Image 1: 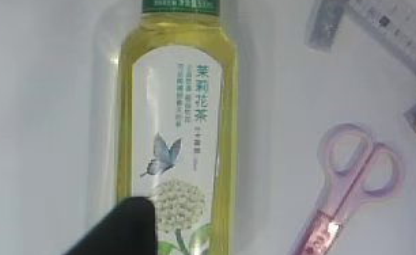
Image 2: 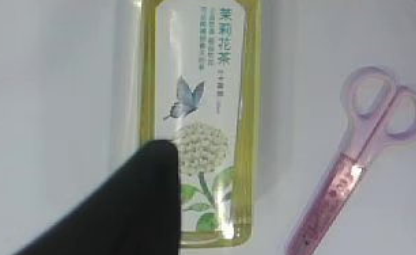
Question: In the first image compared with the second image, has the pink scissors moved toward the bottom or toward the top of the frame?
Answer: toward the bottom

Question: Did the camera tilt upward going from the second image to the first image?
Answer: yes

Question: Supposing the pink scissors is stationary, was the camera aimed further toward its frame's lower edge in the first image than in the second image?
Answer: no

